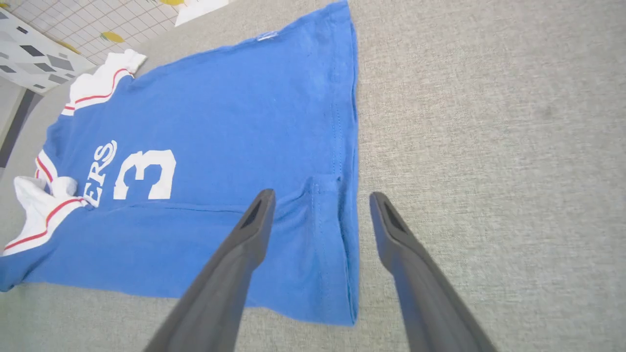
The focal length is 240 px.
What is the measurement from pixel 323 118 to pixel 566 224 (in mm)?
166

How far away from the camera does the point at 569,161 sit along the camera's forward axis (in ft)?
0.447

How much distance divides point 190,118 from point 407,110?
0.210 metres

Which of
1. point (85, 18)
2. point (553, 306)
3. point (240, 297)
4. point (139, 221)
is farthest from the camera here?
point (85, 18)

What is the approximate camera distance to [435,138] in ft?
0.535

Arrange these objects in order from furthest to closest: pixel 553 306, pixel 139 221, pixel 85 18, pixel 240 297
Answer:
pixel 85 18 → pixel 139 221 → pixel 553 306 → pixel 240 297

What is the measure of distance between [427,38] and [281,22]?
156mm

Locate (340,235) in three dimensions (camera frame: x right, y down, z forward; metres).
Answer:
(0.018, 0.040, 0.158)

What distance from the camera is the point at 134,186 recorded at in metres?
0.246

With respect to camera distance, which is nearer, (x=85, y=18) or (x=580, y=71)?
(x=580, y=71)

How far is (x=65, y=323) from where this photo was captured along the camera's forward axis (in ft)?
0.783

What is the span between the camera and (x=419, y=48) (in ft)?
0.620

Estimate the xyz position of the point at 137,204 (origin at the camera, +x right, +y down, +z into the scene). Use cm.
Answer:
(-17.7, 3.0, 23.7)

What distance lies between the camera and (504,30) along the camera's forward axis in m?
0.170

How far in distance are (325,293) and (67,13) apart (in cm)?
128.5

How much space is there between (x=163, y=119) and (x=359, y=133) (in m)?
0.220

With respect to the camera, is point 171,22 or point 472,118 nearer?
point 472,118

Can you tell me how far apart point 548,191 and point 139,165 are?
0.344 meters

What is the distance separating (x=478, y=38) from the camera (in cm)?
17.5

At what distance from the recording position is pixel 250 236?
0.080 m

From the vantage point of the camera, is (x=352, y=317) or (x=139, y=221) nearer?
(x=352, y=317)

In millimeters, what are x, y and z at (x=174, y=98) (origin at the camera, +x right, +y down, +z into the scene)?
(-159, -88, 272)

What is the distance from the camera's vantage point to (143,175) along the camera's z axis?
0.246m
